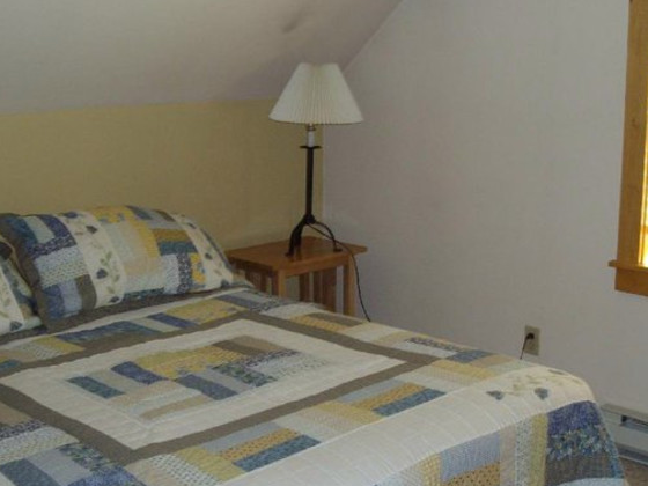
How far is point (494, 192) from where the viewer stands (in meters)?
3.81

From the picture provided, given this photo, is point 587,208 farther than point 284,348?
Yes

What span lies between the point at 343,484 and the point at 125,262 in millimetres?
1370

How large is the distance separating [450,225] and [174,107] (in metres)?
1.17

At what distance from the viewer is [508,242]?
12.5ft

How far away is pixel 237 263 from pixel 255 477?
78.7 inches

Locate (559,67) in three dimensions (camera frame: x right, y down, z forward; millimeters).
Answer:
(830, -618, 3527)

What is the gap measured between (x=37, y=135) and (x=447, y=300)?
66.9 inches

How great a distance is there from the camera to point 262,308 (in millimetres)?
3127

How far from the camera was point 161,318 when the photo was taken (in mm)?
3046

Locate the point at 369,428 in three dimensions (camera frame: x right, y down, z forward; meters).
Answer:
(0.10, 0.40, 2.18)

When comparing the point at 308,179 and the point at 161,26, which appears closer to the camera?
the point at 161,26

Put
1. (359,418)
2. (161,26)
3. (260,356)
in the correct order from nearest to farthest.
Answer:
(359,418)
(260,356)
(161,26)

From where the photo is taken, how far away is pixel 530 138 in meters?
3.66

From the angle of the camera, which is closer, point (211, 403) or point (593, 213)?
point (211, 403)

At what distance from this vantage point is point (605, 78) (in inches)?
134

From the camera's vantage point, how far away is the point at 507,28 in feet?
12.0

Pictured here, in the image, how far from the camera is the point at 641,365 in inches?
136

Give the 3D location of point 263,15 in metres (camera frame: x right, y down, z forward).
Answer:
(-0.21, -0.80, 3.57)

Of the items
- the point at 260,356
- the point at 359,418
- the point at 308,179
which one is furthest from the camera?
the point at 308,179

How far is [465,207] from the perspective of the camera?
3915 mm

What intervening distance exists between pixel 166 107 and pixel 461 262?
4.23 ft

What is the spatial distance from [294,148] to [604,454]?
2191mm
